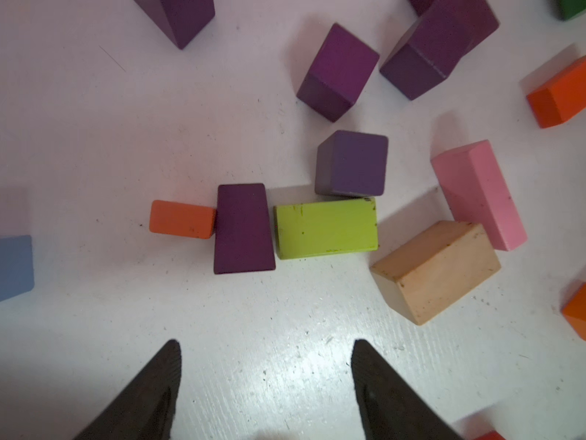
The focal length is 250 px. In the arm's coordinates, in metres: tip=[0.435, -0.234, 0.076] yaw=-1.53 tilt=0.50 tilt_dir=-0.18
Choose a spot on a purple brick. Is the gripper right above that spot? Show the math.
Purple brick: at (346, 60)
Going straight down, the gripper lands at: (255, 302)
Error right in the image ≈ 0.045 m
Error up in the image ≈ 0.126 m
Image right, in the arm's axes = (cos(yaw), sin(yaw)) = (cos(-1.53), sin(-1.53)) = (0.041, -0.999)
Image up, in the arm's axes = (-sin(yaw), cos(yaw)) = (0.999, 0.041)
Move = error right × image right + error up × image up = 0.045 × (0.041, -0.999) + 0.126 × (0.999, 0.041) = (0.128, -0.040) m
Goal = tip + move = (0.435, -0.234) + (0.128, -0.040) = (0.563, -0.274) m
Length of the move = √(0.128² + (-0.040)²) = 0.134 m
Lined up (within 0.02 m)? 0.134 ≥ 0.02, so no
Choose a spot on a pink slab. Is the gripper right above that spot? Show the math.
Pink slab: at (468, 173)
Going straight down, the gripper lands at: (255, 302)
Error right in the image ≈ 0.123 m
Error up in the image ≈ 0.074 m
Image right, in the arm's axes = (cos(yaw), sin(yaw)) = (cos(-1.53), sin(-1.53)) = (0.041, -0.999)
Image up, in the arm's axes = (-sin(yaw), cos(yaw)) = (0.999, 0.041)
Move = error right × image right + error up × image up = 0.123 × (0.041, -0.999) + 0.074 × (0.999, 0.041) = (0.079, -0.120) m
Goal = tip + move = (0.435, -0.234) + (0.079, -0.120) = (0.514, -0.354) m
Length of the move = √(0.079² + (-0.120)²) = 0.144 m
Lined up (within 0.02 m)? 0.144 ≥ 0.02, so no
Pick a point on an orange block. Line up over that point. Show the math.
Orange block: at (175, 219)
Going straight down, the gripper lands at: (255, 302)
Error right in the image ≈ -0.041 m
Error up in the image ≈ 0.050 m
Image right, in the arm's axes = (cos(yaw), sin(yaw)) = (cos(-1.53), sin(-1.53)) = (0.041, -0.999)
Image up, in the arm's axes = (-sin(yaw), cos(yaw)) = (0.999, 0.041)
Move = error right × image right + error up × image up = -0.041 × (0.041, -0.999) + 0.050 × (0.999, 0.041) = (0.048, 0.043) m
Goal = tip + move = (0.435, -0.234) + (0.048, 0.043) = (0.483, -0.191) m
Length of the move = √(0.048² + 0.043²) = 0.064 m
Lined up before moving (within 0.02 m)? 0.064 ≥ 0.02, so no
